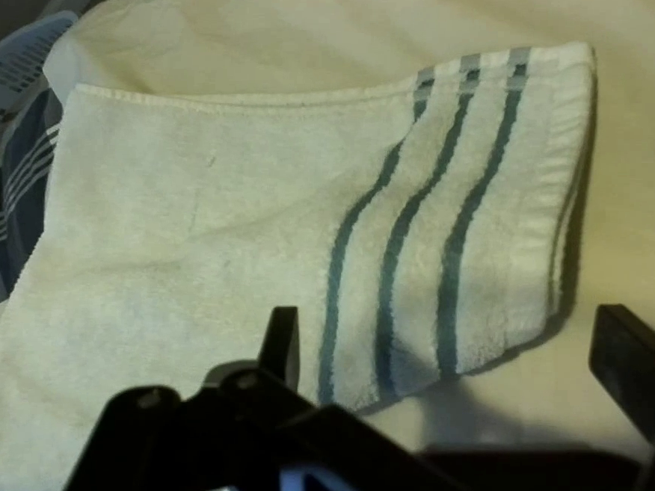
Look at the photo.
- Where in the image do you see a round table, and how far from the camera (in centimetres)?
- This photo doesn't show any round table.
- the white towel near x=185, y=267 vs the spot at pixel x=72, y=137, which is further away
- the spot at pixel x=72, y=137
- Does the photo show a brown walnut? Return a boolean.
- false
